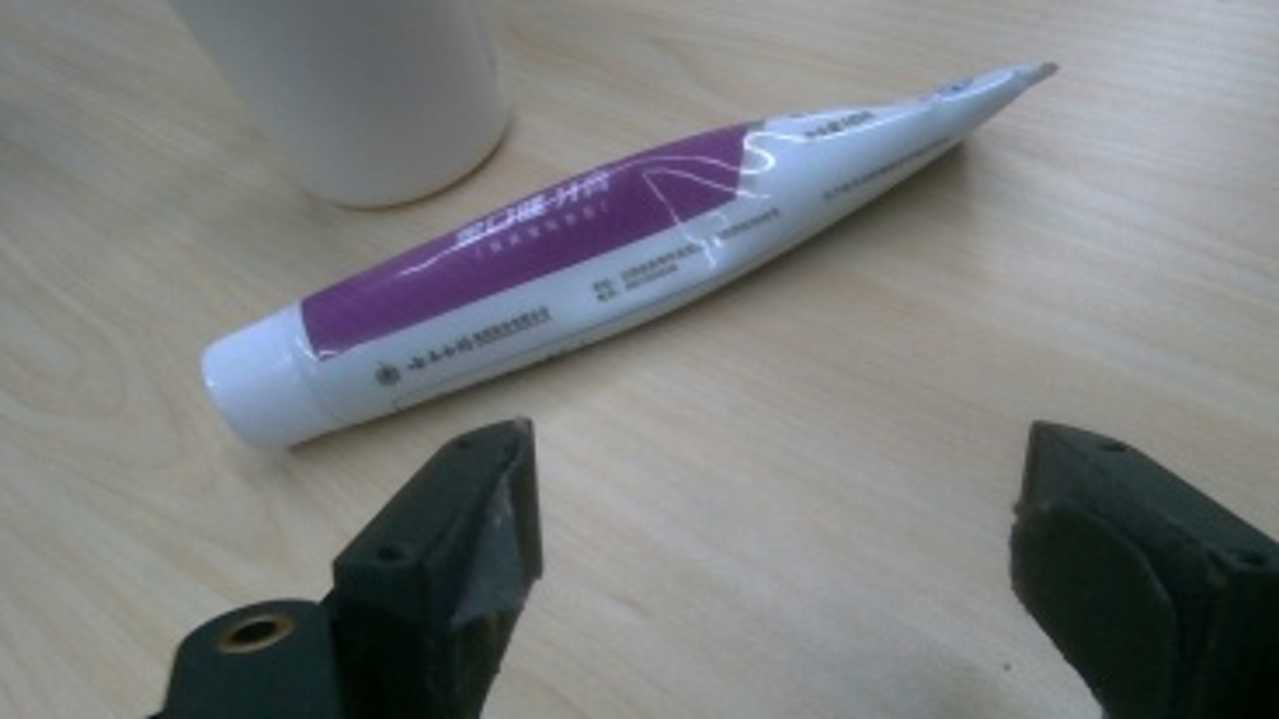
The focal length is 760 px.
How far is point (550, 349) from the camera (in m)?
0.171
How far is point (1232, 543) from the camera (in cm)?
6.6
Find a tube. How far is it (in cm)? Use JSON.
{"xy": [616, 237], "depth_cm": 16.8}
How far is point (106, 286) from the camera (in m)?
0.223
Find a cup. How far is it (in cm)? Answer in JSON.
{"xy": [363, 88], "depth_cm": 19.1}
